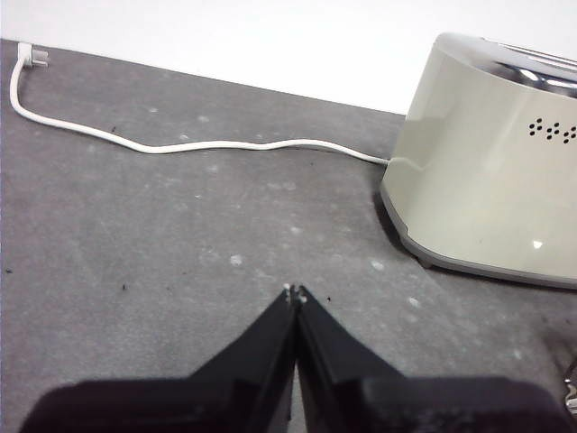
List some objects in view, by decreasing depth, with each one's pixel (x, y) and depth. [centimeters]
1. cream toaster: [480, 177], 31.5 cm
2. shiny metal object: [548, 72], 28.1 cm

